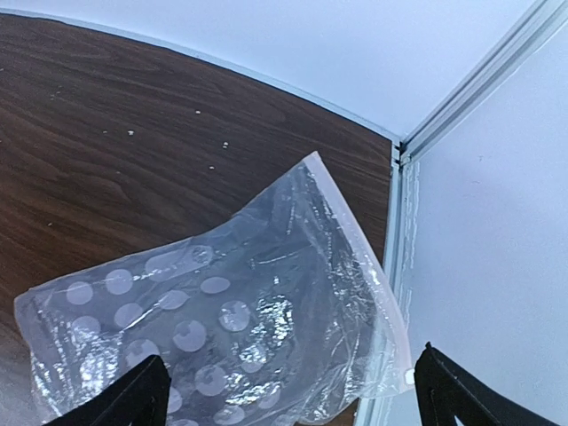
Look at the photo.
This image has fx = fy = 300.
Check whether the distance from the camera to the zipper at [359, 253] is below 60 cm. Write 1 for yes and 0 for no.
1
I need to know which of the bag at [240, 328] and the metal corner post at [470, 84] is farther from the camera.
metal corner post
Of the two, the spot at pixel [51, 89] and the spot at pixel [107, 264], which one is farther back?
spot at pixel [51, 89]
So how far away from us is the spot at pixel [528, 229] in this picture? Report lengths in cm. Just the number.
21.6
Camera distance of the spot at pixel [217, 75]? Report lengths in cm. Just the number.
37.8
